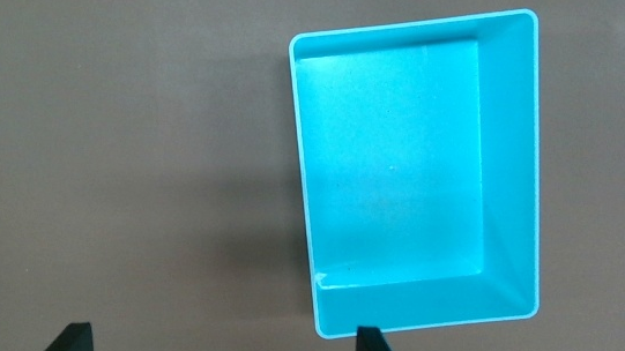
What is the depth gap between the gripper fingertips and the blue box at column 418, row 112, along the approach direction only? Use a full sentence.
Along where the gripper points, the separation between its tips and the blue box is 38.6 cm.
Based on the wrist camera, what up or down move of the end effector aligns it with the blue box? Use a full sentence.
To bring the jaws onto the blue box vertically in the wrist view, the gripper should travel 9.1 cm up.
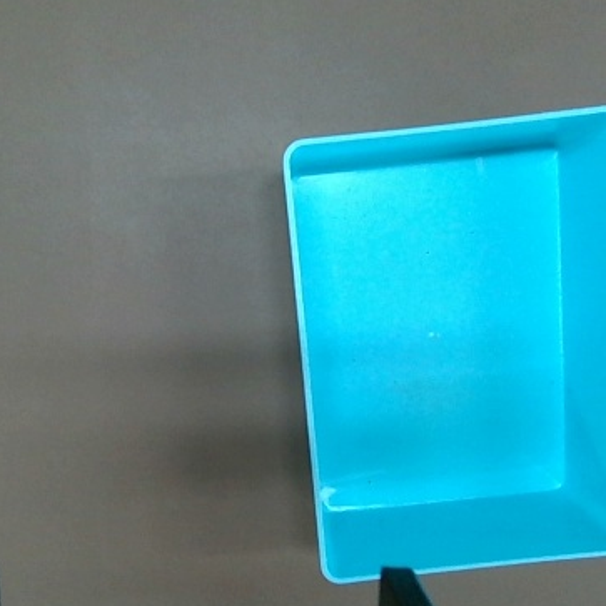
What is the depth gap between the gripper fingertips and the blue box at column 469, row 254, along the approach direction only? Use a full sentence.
Along where the gripper points, the separation between its tips and the blue box is 38.2 cm.
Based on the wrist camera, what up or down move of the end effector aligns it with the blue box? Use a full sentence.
To bring the jaws onto the blue box vertically in the wrist view, the gripper should travel 9.4 cm up.
